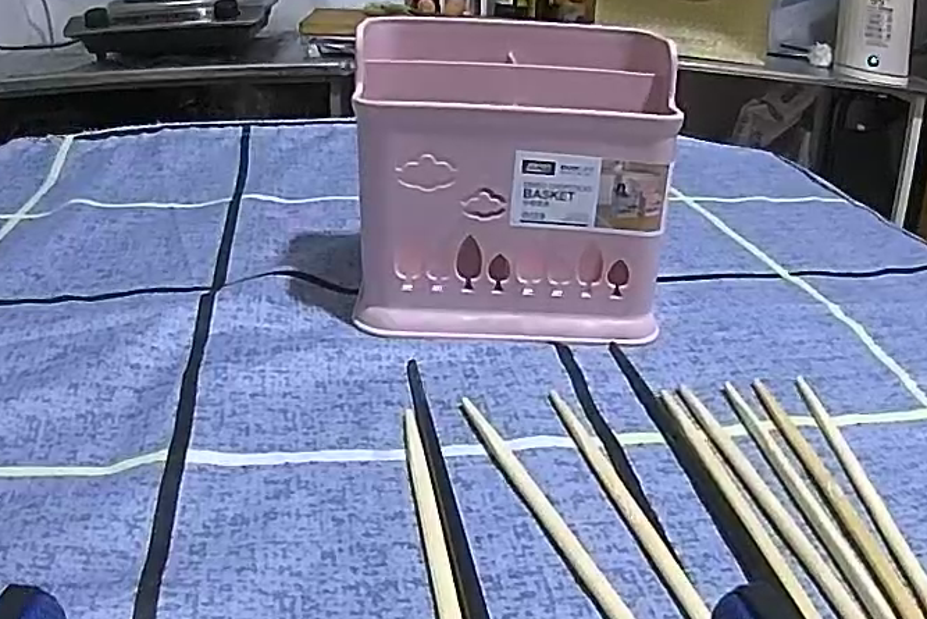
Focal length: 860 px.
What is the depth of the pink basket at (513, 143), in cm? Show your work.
True span ≈ 13.8 cm
Opposite edges: (361, 175), (669, 184)
Span in pixels = sqrt((669 - 361)^2 + (184 - 175)^2) = 308 px
Distance from the camera = focal length * true span / span in pixels = 860 * 13.8 / 308 = 38.5 cm
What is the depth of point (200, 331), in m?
0.388
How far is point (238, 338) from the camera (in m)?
0.385
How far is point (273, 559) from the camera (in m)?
0.260
